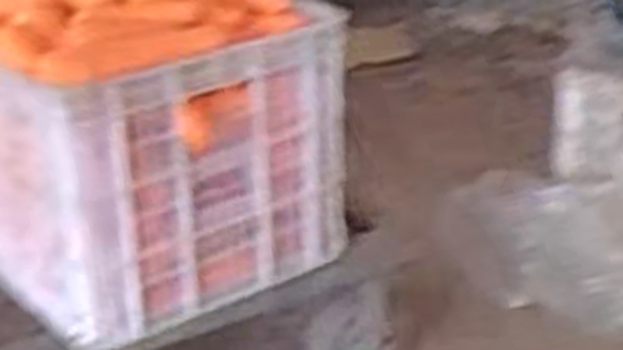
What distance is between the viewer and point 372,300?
1370 mm

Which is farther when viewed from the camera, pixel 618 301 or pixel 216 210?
pixel 618 301

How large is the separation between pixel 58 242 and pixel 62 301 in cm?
7.0

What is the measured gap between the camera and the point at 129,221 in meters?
1.085

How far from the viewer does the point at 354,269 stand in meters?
1.373

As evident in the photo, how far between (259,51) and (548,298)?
63.6 centimetres

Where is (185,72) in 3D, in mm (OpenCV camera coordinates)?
(-117, -95, 1076)

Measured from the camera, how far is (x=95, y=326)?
46.27 inches

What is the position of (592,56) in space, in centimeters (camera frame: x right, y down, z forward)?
(39.6, -16.7, 164.1)

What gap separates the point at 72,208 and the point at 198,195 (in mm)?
122

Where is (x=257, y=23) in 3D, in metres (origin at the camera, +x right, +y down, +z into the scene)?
(-0.056, -0.157, 1.205)

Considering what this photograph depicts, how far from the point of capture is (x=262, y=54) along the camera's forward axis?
1.156 meters

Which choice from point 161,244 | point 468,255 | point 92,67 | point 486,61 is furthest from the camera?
point 486,61

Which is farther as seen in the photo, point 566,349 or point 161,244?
point 566,349

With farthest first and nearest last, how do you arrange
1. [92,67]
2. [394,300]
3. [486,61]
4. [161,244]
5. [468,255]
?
1. [486,61]
2. [468,255]
3. [394,300]
4. [161,244]
5. [92,67]

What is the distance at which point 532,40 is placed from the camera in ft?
8.360

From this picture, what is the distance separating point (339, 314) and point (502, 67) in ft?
3.886

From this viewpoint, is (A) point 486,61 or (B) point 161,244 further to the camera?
(A) point 486,61

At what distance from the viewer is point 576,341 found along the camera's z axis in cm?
148.8

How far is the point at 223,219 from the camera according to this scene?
3.864 feet

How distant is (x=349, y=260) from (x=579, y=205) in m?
0.379

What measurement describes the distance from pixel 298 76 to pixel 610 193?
1.915 ft

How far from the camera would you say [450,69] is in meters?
2.556
